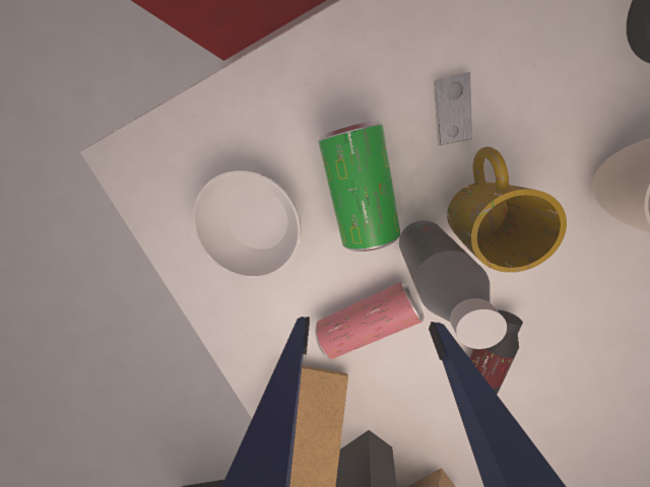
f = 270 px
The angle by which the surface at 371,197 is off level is 15°.
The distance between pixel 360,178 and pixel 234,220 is 182 mm.
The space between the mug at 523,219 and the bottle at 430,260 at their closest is 5 mm.
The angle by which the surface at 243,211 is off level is 0°.
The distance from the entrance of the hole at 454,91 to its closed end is 5 mm.
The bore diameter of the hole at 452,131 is 12 mm.
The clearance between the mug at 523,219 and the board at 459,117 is 22 mm.
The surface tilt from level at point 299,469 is 38°.
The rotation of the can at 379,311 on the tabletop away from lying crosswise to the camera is 32°.
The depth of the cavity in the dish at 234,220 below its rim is 38 mm.
